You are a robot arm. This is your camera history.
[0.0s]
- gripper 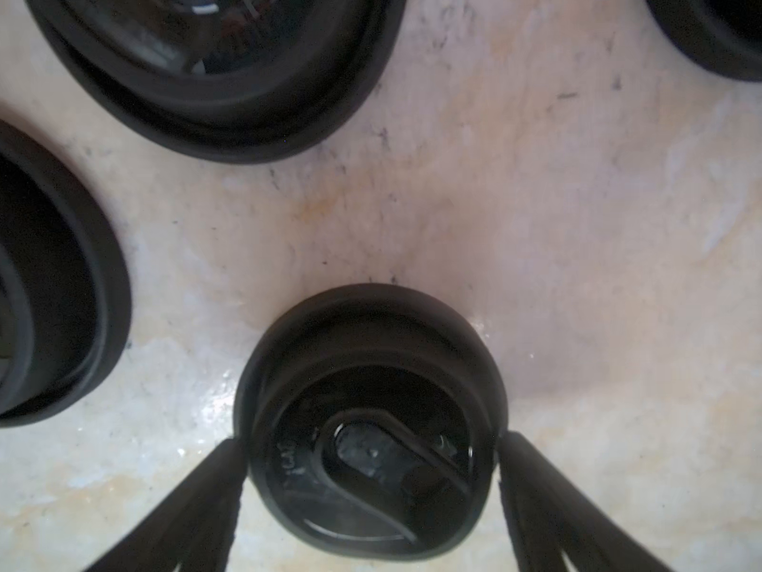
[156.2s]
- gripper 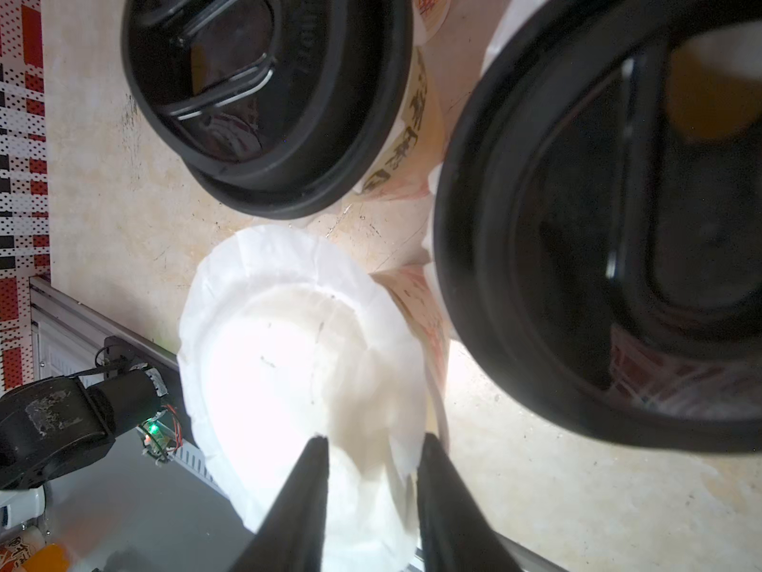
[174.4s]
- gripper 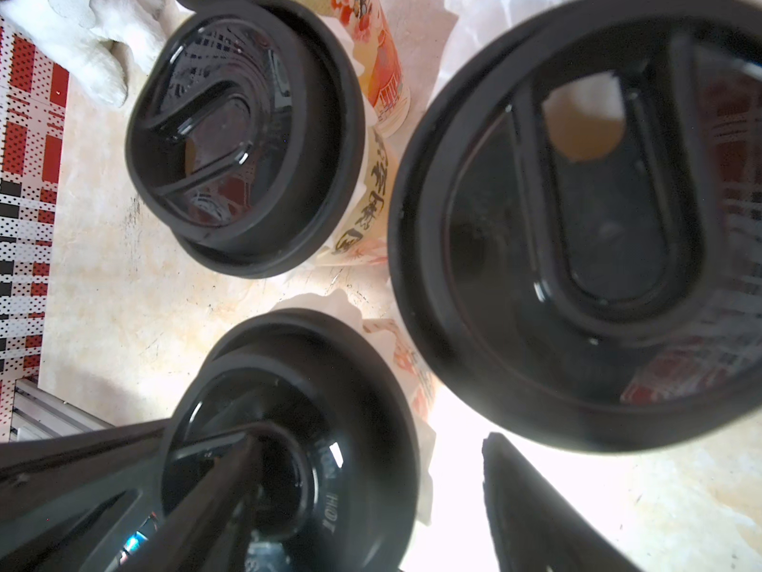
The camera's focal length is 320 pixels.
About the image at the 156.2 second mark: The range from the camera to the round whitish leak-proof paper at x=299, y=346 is 109 millimetres.
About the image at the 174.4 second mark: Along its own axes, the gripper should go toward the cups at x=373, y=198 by 1 millimetre to the right and 57 millimetres up.
